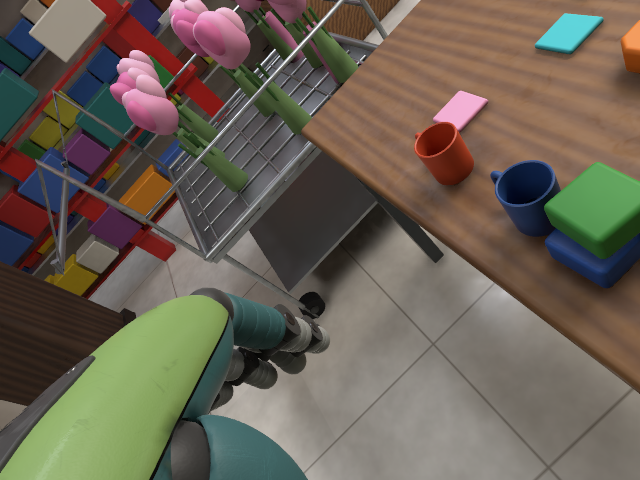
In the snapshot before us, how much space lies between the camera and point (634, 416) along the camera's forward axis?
1112mm

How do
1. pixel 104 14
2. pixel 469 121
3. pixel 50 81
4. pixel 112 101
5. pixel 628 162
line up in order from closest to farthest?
1. pixel 628 162
2. pixel 469 121
3. pixel 104 14
4. pixel 112 101
5. pixel 50 81

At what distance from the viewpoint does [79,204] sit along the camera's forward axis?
267.6cm

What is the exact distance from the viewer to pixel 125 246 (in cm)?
300.9

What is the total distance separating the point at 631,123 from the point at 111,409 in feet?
2.610

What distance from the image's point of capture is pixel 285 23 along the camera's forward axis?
1.656 metres

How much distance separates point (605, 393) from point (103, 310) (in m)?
2.412

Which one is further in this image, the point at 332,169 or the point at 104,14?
the point at 104,14

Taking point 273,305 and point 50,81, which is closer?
point 273,305

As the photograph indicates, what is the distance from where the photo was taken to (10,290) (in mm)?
2057

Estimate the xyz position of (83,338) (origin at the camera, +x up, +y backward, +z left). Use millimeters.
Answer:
(-495, -2175, 1188)

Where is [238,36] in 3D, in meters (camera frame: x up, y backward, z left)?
(0.614, -1.306, 0.246)

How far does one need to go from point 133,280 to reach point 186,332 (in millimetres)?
3473

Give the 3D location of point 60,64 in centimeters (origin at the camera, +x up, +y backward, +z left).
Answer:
(136.2, -336.0, 201.4)

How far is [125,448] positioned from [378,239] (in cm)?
191.3

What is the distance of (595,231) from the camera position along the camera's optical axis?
508 mm

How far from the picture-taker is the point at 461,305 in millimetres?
1557

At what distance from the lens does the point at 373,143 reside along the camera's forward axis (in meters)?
1.015

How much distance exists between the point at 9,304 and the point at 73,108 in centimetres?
212.2

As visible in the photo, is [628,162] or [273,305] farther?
[273,305]

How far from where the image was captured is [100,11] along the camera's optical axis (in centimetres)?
224.6

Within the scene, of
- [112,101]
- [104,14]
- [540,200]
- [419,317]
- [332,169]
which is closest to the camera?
[540,200]

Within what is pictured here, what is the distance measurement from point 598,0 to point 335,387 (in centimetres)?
143.9
